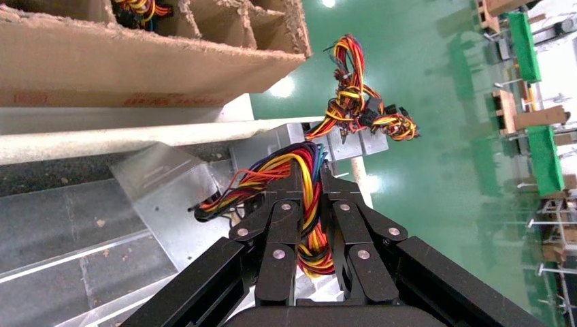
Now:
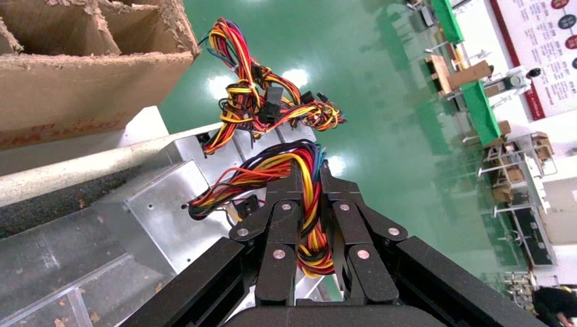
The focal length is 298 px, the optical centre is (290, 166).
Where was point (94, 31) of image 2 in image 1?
[239, 28]
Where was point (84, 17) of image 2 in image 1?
[233, 16]
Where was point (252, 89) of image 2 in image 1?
[360, 96]
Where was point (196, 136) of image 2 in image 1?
[301, 124]
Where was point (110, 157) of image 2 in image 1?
[231, 128]
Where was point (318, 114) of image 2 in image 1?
[398, 125]
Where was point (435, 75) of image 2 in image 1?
[501, 111]
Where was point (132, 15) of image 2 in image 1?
[264, 18]
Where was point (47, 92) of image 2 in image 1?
[202, 70]
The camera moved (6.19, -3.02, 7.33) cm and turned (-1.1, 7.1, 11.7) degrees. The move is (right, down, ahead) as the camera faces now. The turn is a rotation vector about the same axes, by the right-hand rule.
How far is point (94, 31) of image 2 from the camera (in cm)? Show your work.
Same point in image 1: (239, 28)
Lens distortion: small
Without the rotation = (239, 28) rotated by (1.1, -7.1, -11.7) degrees = (170, 34)
Disparity in x = 170 - 94 = 76 px
Pixels from centre = 170 - 290 = -120 px
Depth = (focal length × move right - pixels from centre × move ahead) / disparity = (298 × 6.19 - (-120) × 7.33) / 76 = (1844.62 - (-879.6)) / 76 = 2724.22 / 76 = 35.8 cm
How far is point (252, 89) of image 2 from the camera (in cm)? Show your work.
Same point in image 1: (360, 96)
Lens distortion: small
Without the rotation = (360, 96) rotated by (1.1, -7.1, -11.7) degrees = (307, 82)
Disparity in x = 307 - 252 = 55 px
Pixels from centre = 307 - 290 = 17 px
Depth = (focal length × move right - pixels from centre × move ahead) / disparity = (298 × 6.19 - 17 × 7.33) / 55 = (1844.62 - 124.61) / 55 = 1720.01 / 55 = 31.3 cm
